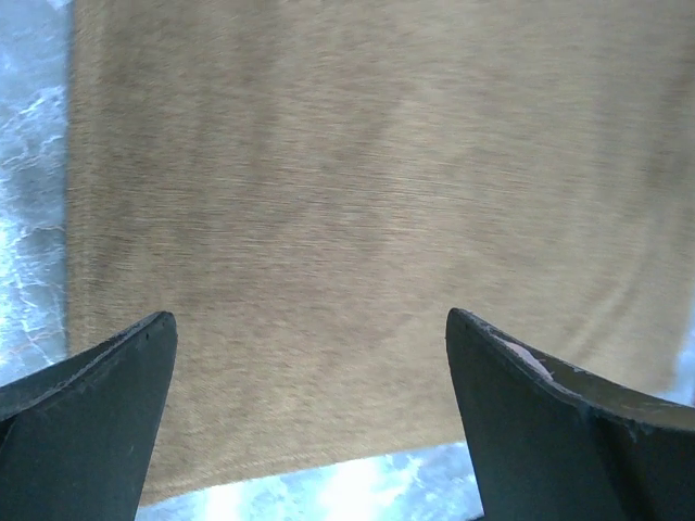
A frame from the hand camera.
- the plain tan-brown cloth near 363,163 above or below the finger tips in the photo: above
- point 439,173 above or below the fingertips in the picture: above
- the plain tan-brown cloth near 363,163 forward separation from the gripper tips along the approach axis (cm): 9.4
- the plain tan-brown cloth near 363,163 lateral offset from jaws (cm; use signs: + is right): +2.5
